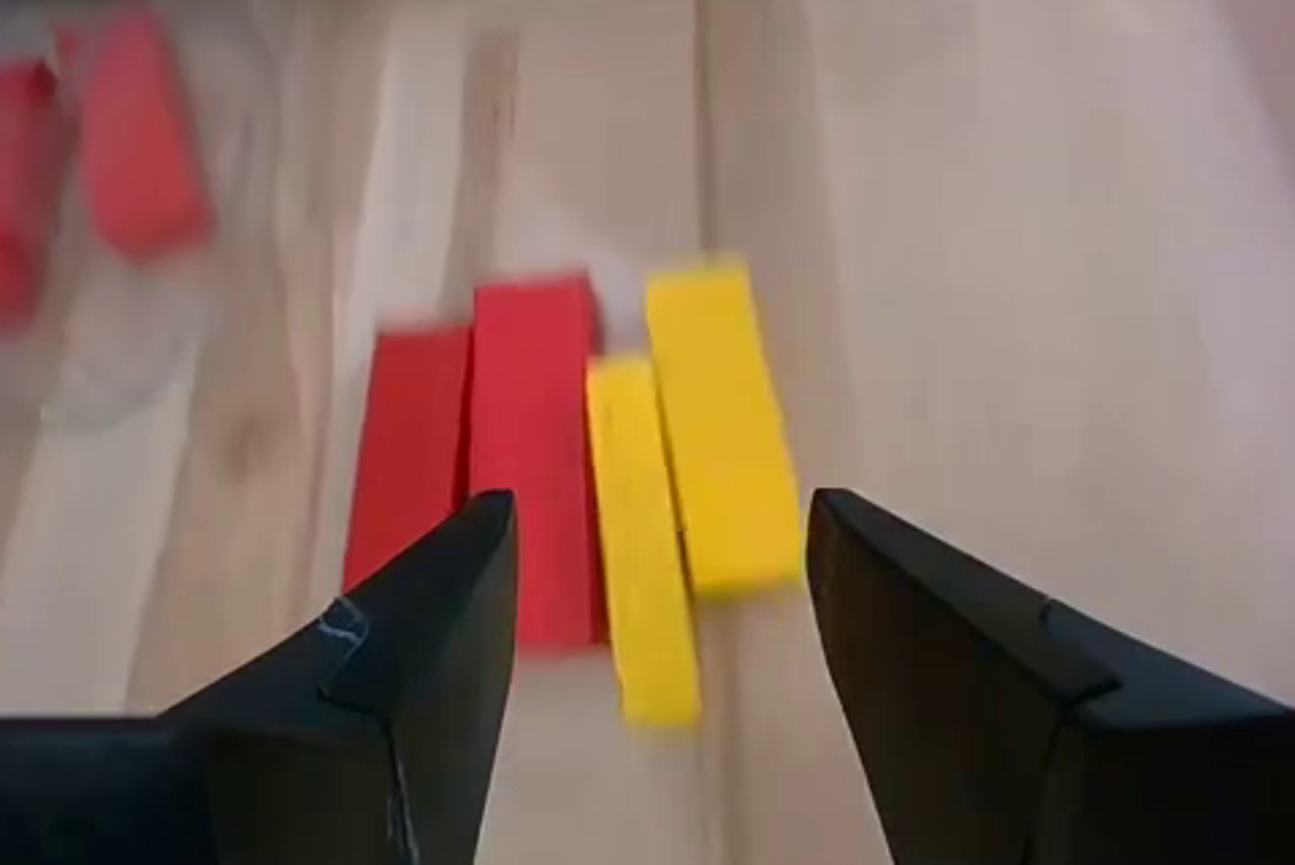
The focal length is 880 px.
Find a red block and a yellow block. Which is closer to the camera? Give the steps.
Red block: pixel (535, 326), depth ≈ 21.3 cm
Yellow block: pixel (632, 475), depth ≈ 18.7 cm
Depths: 18.7 < 21.3
Closer: yellow block
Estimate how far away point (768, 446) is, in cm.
19.0
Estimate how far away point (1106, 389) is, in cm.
20.1
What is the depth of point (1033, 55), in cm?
24.2
